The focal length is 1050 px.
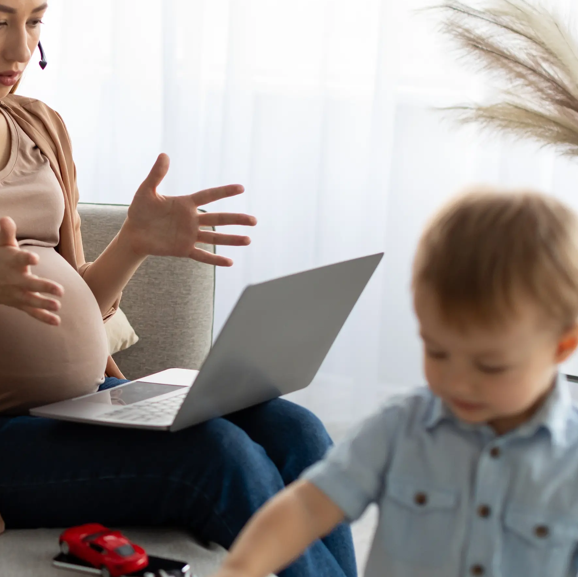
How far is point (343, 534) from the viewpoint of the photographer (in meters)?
1.37

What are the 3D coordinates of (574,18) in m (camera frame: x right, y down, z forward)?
(0.61, -0.58, 2.26)

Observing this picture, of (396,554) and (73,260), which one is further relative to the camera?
(73,260)

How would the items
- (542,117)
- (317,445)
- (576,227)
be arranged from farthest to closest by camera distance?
(542,117)
(317,445)
(576,227)

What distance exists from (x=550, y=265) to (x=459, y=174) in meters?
2.06

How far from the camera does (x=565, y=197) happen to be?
106 inches

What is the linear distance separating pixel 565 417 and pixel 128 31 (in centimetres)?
242

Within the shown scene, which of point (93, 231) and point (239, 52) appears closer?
point (93, 231)

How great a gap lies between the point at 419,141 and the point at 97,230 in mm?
1241

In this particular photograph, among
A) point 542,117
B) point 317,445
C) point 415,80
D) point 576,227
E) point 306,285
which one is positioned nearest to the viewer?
point 576,227

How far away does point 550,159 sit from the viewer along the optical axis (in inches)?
107

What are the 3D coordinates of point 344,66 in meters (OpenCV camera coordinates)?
(0.15, -0.61, 2.89)

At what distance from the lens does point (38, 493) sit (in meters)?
1.31

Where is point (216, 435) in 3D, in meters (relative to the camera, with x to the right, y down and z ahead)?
(-0.09, 0.18, 1.30)

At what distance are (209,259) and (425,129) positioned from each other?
142cm

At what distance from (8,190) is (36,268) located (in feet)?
0.40

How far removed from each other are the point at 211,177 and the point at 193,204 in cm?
153

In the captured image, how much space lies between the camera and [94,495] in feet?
4.27

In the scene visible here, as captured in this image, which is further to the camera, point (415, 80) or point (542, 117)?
point (415, 80)

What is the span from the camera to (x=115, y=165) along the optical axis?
313 cm

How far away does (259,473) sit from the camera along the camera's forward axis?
1294 millimetres

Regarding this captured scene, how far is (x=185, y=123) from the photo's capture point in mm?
3041

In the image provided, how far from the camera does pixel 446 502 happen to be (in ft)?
2.90
